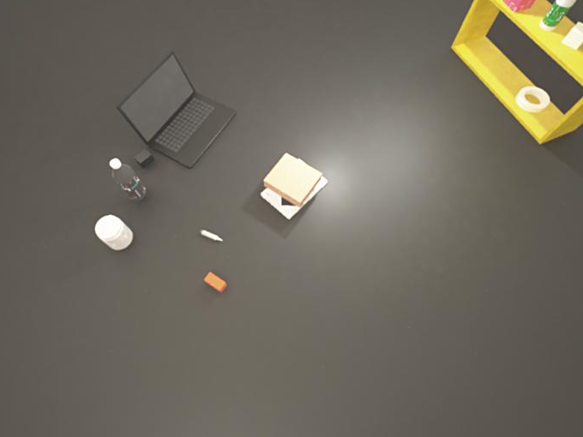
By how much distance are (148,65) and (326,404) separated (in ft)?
5.068

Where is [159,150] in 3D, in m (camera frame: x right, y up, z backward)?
(-0.521, 0.270, -1.420)

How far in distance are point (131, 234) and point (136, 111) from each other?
1.521 feet

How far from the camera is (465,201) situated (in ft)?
4.463

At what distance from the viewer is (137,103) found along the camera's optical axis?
1332 mm

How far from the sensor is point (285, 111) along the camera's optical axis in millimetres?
1522

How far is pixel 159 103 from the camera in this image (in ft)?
4.638

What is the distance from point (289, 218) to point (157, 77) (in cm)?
74.3

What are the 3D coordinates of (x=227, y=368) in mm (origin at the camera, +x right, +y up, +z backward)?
(-193, -453, -1111)

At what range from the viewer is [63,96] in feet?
5.067

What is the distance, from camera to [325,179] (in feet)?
4.511

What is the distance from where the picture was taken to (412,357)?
113.8 cm

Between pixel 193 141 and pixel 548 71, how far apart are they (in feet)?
5.063

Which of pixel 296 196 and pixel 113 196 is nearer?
pixel 296 196

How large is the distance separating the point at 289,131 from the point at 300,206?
0.369m

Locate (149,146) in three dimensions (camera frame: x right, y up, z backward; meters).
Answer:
(-0.566, 0.290, -1.428)

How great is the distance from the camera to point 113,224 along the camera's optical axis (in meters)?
1.178

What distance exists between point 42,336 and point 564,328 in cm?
162.6

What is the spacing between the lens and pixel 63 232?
4.204ft
